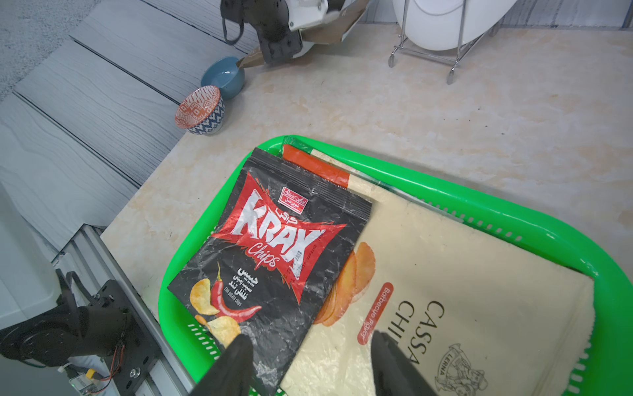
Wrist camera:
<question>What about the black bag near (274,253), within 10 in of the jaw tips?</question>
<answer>Yes</answer>
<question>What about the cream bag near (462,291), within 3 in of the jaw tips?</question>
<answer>No</answer>
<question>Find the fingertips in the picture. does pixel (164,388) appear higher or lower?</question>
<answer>Lower</answer>
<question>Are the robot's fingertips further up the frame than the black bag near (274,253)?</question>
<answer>No</answer>
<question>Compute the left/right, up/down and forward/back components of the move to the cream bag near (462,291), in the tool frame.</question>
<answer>4.4 in to the right, 1.4 in down, 2.5 in forward</answer>
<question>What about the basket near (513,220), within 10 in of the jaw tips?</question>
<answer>Yes</answer>
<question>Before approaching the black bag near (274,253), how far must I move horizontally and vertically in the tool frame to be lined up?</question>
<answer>1.6 in to the left, 2.1 in down</answer>
